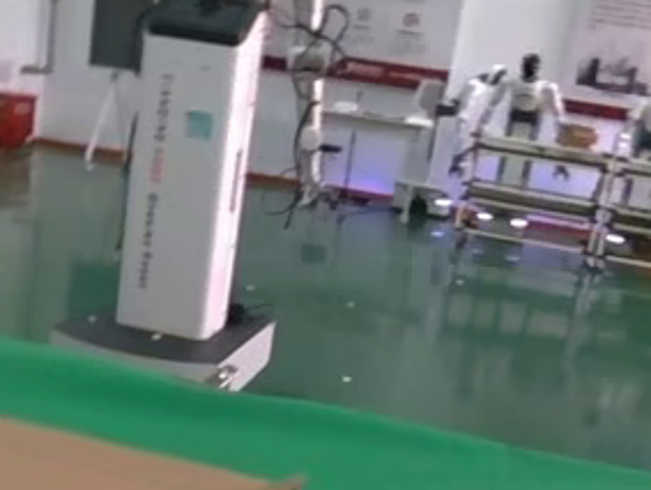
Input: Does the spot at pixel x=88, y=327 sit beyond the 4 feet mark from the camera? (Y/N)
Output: Y
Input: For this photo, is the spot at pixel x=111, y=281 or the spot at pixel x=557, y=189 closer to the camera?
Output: The spot at pixel x=111, y=281
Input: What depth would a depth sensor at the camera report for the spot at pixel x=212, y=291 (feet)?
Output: 8.7 feet
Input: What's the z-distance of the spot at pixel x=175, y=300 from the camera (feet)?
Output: 8.6 feet
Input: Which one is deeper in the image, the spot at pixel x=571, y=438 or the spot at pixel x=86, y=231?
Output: The spot at pixel x=86, y=231
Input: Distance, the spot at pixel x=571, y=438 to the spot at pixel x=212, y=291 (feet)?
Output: 4.4 feet
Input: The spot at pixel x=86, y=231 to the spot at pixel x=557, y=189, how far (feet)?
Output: 10.3 feet
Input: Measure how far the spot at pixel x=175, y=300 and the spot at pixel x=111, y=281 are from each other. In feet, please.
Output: 5.2 feet
